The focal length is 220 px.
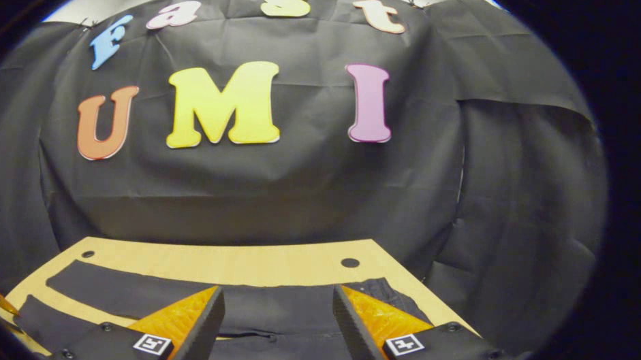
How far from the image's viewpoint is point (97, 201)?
1.494 feet

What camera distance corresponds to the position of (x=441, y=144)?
791mm

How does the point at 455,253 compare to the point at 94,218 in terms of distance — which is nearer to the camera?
the point at 94,218

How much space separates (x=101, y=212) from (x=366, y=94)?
1022 mm

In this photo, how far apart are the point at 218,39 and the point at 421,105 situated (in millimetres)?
769

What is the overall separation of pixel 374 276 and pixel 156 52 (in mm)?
1064

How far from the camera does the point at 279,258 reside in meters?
0.586

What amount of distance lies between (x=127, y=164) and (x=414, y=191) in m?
1.018

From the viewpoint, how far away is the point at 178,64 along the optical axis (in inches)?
20.59

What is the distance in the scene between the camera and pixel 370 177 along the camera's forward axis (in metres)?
0.728

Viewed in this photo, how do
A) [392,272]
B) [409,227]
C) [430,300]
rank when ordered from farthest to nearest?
[409,227] > [392,272] > [430,300]

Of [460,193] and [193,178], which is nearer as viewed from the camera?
[193,178]

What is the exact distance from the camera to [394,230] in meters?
0.788

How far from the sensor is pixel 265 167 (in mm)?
615

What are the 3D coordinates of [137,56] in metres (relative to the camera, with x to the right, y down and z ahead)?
(-0.626, -0.560, 0.474)

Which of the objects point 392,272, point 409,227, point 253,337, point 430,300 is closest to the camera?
point 253,337

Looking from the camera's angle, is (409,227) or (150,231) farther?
(409,227)

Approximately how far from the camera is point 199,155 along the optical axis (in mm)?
569

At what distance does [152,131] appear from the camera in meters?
0.528

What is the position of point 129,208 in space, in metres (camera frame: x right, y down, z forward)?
(-0.612, 0.091, 0.511)

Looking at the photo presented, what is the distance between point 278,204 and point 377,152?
1.247ft

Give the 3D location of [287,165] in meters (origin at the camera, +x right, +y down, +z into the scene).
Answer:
(-0.093, -0.047, 0.626)

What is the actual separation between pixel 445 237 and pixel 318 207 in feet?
2.075
